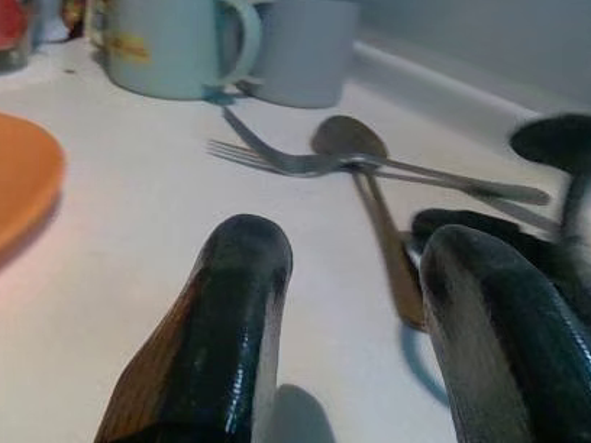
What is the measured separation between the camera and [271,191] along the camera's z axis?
0.913ft

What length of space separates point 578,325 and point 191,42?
0.33 metres

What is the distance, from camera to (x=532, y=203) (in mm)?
323

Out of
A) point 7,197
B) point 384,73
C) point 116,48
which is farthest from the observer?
point 384,73

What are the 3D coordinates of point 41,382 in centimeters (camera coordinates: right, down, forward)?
(-6.4, 4.1, 15.1)

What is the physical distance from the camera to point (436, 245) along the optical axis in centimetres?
9.5

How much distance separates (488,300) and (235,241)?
1.49 inches

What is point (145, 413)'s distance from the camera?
0.06 metres

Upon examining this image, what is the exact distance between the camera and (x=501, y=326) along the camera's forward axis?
0.226 ft

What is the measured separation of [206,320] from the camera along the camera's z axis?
0.07 metres

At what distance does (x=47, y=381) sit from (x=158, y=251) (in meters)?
0.07

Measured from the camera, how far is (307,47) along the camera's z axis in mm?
386

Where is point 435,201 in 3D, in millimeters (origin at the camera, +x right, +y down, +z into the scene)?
(72, -10, 301)

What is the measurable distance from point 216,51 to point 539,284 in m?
0.32

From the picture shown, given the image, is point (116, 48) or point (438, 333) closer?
point (438, 333)

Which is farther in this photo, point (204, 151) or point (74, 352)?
point (204, 151)

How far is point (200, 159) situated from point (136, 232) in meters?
0.08

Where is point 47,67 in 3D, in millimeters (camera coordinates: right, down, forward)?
(-165, -102, 389)

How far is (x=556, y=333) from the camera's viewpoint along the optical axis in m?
0.07

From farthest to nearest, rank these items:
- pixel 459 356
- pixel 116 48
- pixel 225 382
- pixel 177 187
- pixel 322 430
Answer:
pixel 116 48 → pixel 177 187 → pixel 322 430 → pixel 459 356 → pixel 225 382

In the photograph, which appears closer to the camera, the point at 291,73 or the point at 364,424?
the point at 364,424

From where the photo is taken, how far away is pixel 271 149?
31.1cm

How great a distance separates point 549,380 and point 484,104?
35.3 cm
